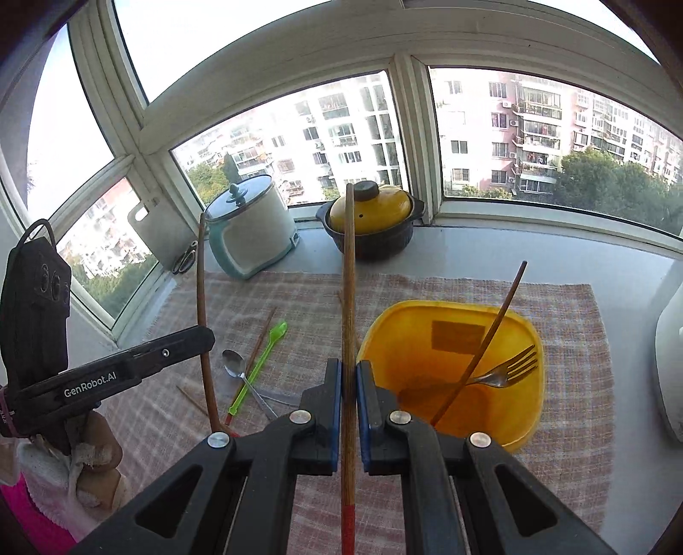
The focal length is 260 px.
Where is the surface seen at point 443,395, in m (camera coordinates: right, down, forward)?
(0.118, 0.116, 0.281)

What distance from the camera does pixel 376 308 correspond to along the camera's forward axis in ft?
1.29

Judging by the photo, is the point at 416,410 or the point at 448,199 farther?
the point at 448,199

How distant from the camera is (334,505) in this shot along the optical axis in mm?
229

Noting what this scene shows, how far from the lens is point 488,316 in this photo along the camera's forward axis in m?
0.20

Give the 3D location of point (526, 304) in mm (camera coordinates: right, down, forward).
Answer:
(273, 10, 323)

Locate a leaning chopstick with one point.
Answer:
(486, 341)

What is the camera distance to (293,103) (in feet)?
1.37

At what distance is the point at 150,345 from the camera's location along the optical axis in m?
0.12

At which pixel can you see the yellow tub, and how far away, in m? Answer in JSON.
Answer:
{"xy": [525, 427], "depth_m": 0.130}

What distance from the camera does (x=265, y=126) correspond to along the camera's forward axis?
47.2cm

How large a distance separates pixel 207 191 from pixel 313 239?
0.41m

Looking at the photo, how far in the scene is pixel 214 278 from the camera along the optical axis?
0.57m

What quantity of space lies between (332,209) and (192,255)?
0.48m

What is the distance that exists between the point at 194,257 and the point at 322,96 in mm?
555

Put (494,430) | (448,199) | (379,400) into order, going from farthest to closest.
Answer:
(448,199)
(494,430)
(379,400)

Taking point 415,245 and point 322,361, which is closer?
point 322,361

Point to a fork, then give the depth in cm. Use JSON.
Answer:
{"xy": [508, 372], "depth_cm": 18.9}

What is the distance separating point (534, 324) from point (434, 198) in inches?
11.97

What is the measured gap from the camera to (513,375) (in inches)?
7.10
